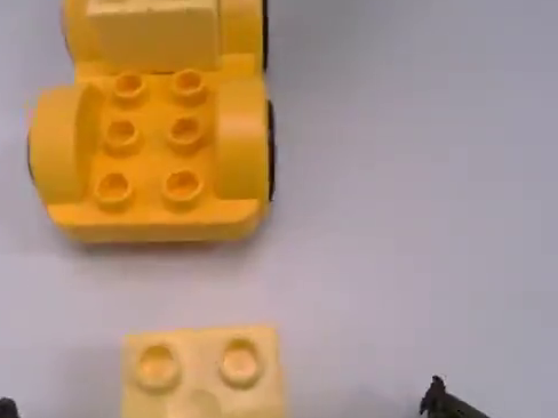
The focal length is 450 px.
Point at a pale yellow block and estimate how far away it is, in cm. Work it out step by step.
Location: (151, 25)
Edge pixels: (93, 26), (220, 26)
Apparent size = 220 - 93 = 127 px
Physical size ≈ 3.2 cm
Distance from the camera = focal length × physical size / apparent size = 450 × 3.2 / 127 = 11.3 cm
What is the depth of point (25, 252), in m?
0.13
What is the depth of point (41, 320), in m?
0.12
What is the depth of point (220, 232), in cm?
10.7
